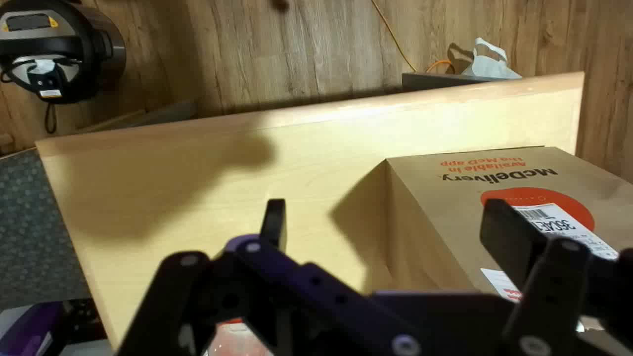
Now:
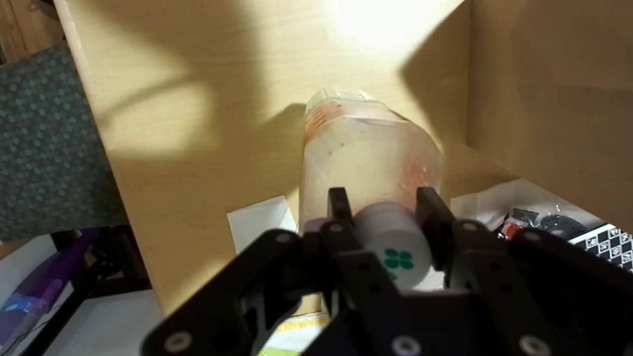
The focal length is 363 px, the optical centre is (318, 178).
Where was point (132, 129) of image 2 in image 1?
[107, 259]
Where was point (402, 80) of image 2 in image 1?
[332, 220]
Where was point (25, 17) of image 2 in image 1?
[11, 89]
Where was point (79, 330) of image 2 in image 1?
out of view
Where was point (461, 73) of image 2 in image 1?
[379, 215]
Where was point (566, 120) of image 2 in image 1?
hidden
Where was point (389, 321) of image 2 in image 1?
on the gripper
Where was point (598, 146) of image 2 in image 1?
hidden
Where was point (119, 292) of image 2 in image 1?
[95, 339]
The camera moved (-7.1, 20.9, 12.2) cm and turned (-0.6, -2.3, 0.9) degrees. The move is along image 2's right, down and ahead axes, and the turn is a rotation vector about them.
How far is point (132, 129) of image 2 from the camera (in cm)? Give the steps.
In image 1: (107, 259)
Lens distortion: small
Without the rotation = (107, 259) rotated by (0.6, 2.3, -0.9) degrees = (128, 256)
Shift in y = 256 − 129 = 127 px
Pixels from centre = 256 − 178 = 78 px
Depth = (focal length × move down − pixels from centre × move ahead) / shift = (363 × 20.9 − 78 × 12.2) / 127 = (7586.7 − 951.6) / 127 = 6635.1 / 127 = 52.2 cm
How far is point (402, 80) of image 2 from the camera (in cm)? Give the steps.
In image 1: (332, 220)
Lens distortion: small
Without the rotation = (332, 220) rotated by (0.6, 2.3, -0.9) degrees = (347, 216)
Shift in y = 216 − 80 = 136 px
Pixels from centre = 216 − 178 = 38 px
Depth = (focal length × move down − pixels from centre × move ahead) / shift = (363 × 20.9 − 38 × 12.2) / 136 = (7586.7 − 463.6) / 136 = 7123.1 / 136 = 52.4 cm
